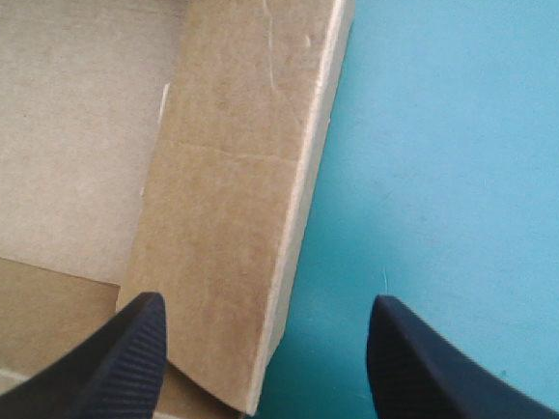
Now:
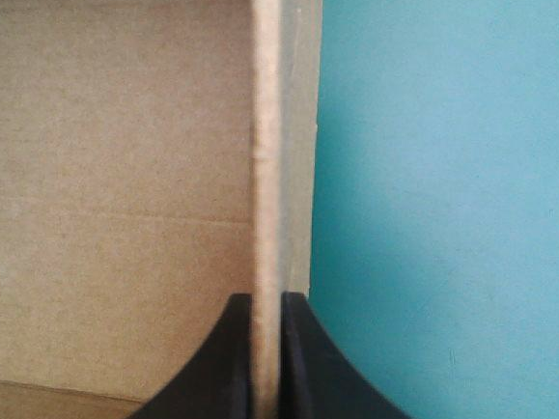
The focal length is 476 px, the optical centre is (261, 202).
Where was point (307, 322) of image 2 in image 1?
on the gripper
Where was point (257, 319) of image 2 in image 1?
moved
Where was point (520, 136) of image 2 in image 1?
[448, 64]
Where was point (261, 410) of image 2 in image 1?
moved
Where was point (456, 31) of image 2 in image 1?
out of view
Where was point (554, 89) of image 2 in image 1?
[481, 17]
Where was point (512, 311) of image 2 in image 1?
[435, 232]
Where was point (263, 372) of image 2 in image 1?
moved
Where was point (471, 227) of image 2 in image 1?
[400, 153]
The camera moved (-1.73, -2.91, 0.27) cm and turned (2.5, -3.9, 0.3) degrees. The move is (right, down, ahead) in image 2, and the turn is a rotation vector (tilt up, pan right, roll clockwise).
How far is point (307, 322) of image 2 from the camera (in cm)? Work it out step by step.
Match in image 1: it moves with the camera, so can't triangulate
Depth ~ 10.1 cm
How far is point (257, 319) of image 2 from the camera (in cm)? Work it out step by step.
Match in image 1: it moved, so can't triangulate
Depth ~ 9.5 cm
